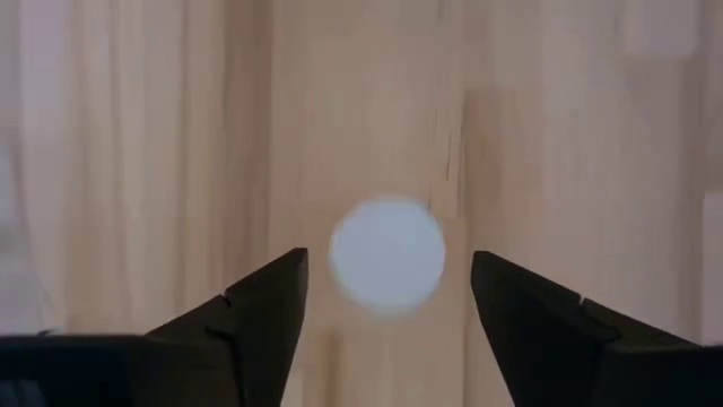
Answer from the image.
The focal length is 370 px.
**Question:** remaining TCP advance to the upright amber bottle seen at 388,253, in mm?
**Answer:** 27

